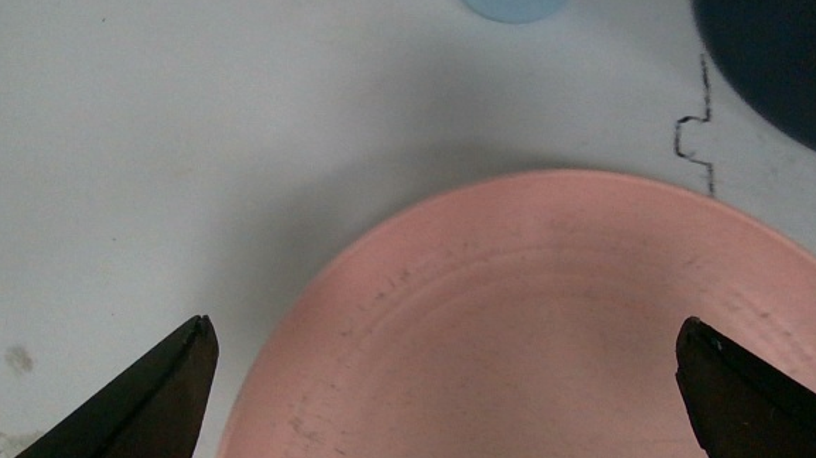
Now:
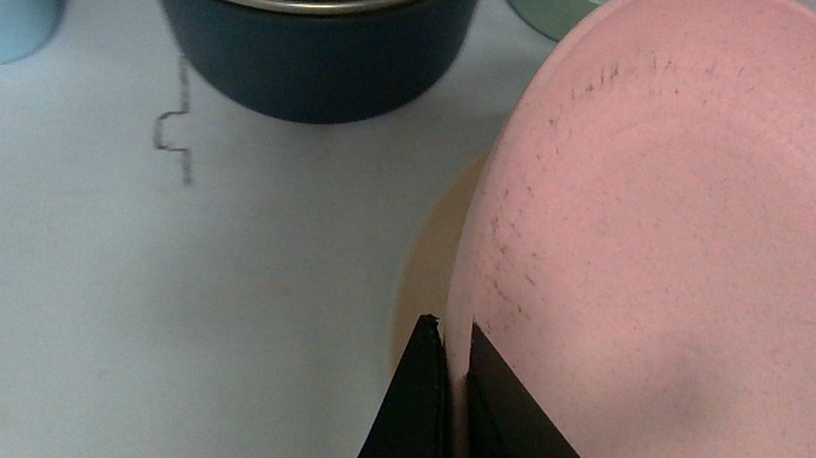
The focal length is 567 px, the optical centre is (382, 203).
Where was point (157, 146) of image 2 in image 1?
[676, 152]
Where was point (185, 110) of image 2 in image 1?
[709, 119]
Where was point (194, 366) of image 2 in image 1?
hidden
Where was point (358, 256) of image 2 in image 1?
out of view
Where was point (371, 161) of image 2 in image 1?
out of view
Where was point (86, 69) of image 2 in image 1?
[598, 48]
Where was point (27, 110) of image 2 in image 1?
[537, 80]
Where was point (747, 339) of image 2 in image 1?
out of view
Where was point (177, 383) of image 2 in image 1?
hidden
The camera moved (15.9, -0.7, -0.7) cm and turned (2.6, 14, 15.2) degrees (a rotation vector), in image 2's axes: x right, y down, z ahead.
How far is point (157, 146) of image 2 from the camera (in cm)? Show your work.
In image 1: (676, 152)
Lens distortion: small
With the camera's turn undone = (676, 152) rotated by (-2.6, -14, -15.2) degrees = (500, 130)
Shift in x = 500 - 157 = 343 px
Pixels from centre = 500 - 382 = 118 px
Depth = (focal length × move right - pixels from centre × move ahead) / shift = (567 × 15.9 - 118 × (-0.7)) / 343 = (9015.3 - (-82.6)) / 343 = 9097.9 / 343 = 26.5 cm
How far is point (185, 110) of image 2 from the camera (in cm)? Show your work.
In image 1: (709, 119)
Lens distortion: small
With the camera's turn undone = (709, 119) rotated by (-2.6, -14, -15.2) degrees = (518, 95)
Shift in x = 518 - 185 = 333 px
Pixels from centre = 518 - 382 = 136 px
Depth = (focal length × move right - pixels from centre × move ahead) / shift = (567 × 15.9 - 136 × (-0.7)) / 333 = (9015.3 - (-95.2)) / 333 = 9110.5 / 333 = 27.4 cm
